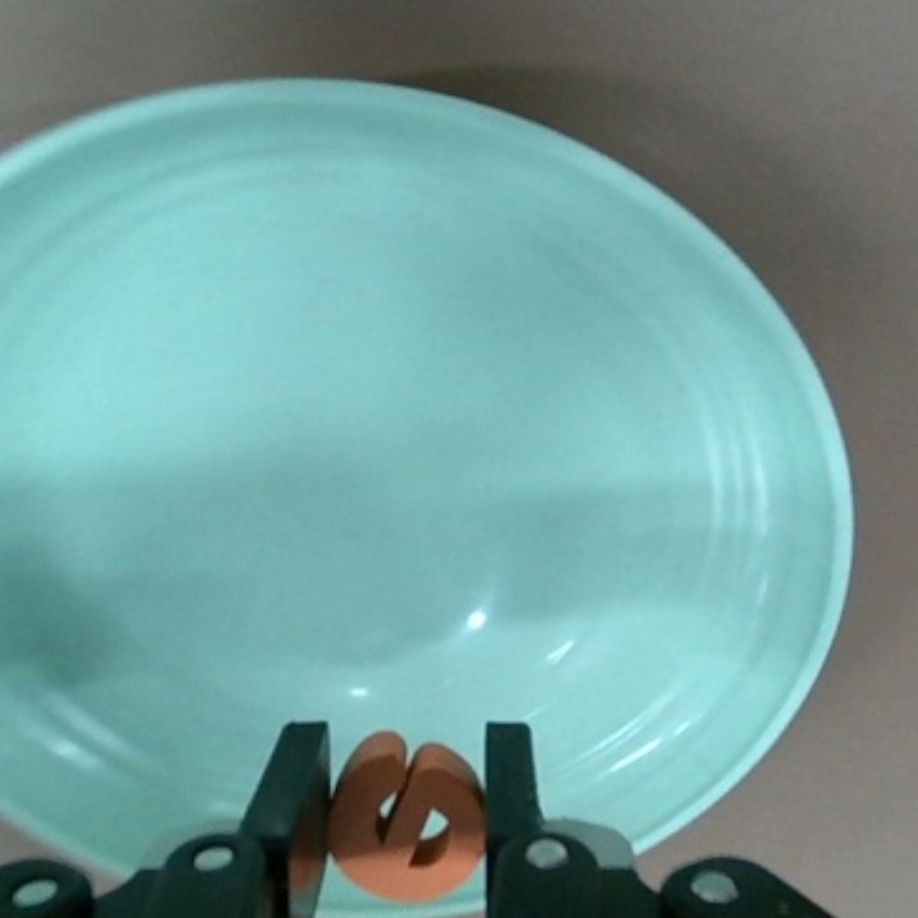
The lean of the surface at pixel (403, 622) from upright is 88°.
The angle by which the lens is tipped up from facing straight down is 31°.
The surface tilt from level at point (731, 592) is 32°.
